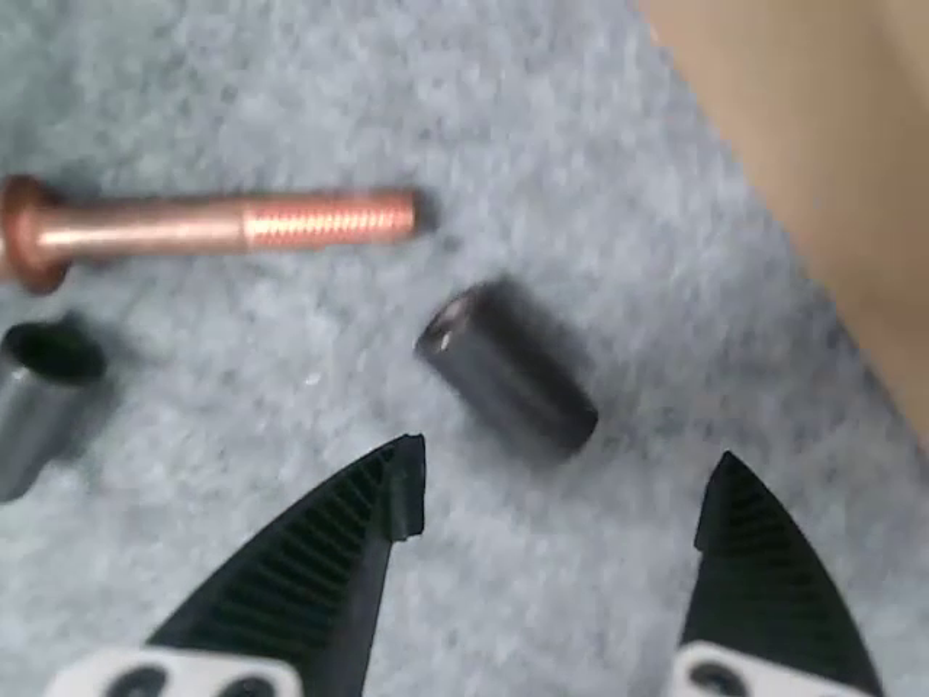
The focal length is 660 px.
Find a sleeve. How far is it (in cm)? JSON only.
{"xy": [508, 371], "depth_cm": 12.0}
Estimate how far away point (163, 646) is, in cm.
7.8
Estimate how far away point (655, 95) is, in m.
0.114
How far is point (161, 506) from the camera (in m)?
0.148
